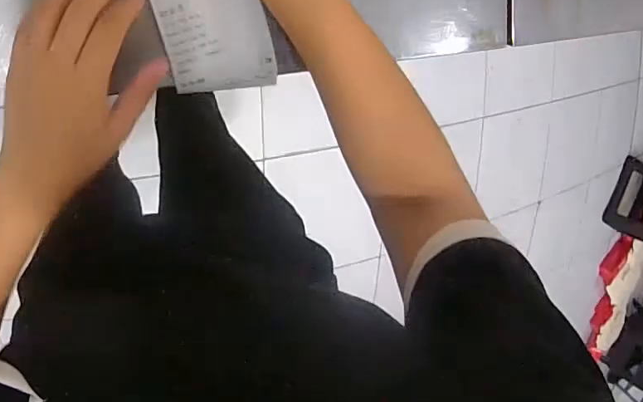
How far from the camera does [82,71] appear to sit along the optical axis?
255mm

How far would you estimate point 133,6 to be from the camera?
0.904ft

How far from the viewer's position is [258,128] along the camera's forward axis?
1.33 metres

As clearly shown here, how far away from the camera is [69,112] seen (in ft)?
0.84

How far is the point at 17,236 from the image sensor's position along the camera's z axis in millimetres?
263

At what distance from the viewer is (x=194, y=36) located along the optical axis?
340 millimetres

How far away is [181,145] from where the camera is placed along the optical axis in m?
0.80
